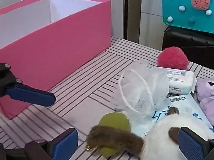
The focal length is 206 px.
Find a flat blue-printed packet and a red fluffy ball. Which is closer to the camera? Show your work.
Flat blue-printed packet: at (190, 107), depth ≈ 28.5 cm
Red fluffy ball: at (173, 58), depth ≈ 36.9 cm
Depths: 28.5 < 36.9
Answer: flat blue-printed packet
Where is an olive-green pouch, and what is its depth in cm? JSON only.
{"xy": [114, 123], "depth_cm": 23.2}
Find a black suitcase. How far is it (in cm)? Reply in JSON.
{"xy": [199, 49], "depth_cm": 85.6}
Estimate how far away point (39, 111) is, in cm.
29.0
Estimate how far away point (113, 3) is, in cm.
131.2
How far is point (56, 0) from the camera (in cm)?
46.7
